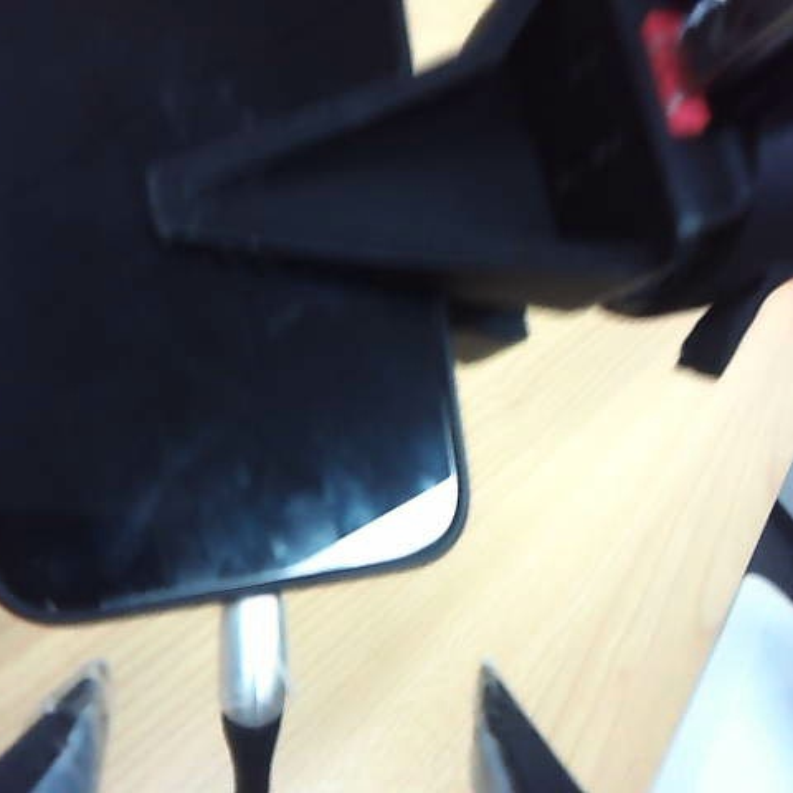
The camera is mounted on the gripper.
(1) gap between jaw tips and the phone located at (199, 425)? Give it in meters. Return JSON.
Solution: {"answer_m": 0.043}
